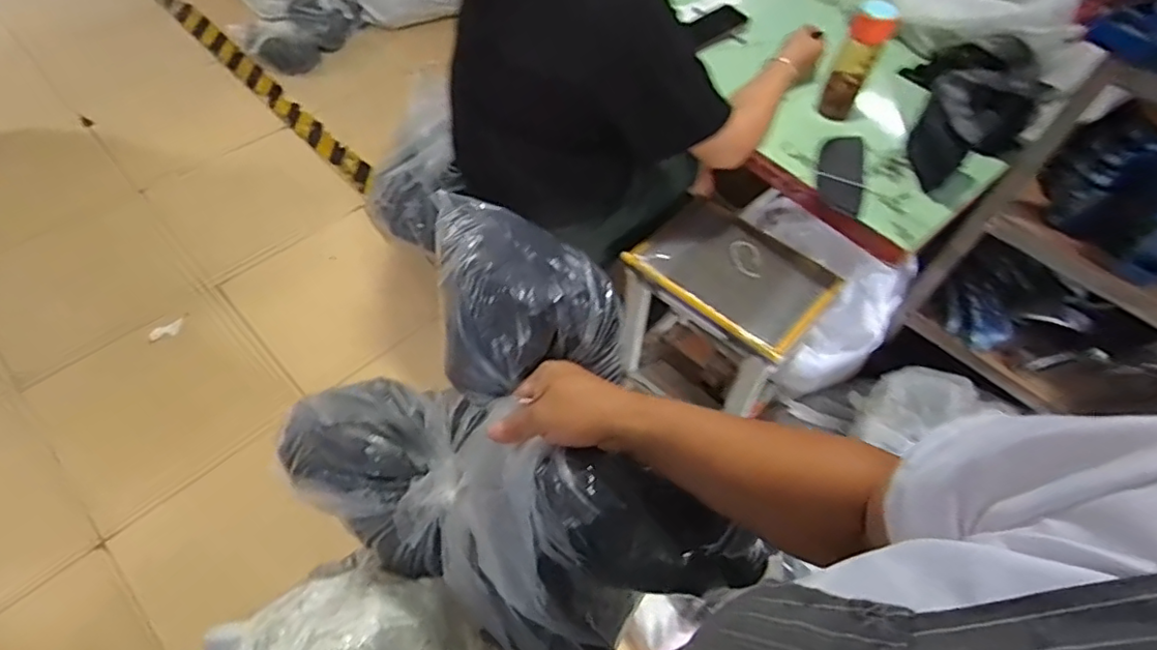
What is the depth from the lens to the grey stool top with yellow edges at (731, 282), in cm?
118.6
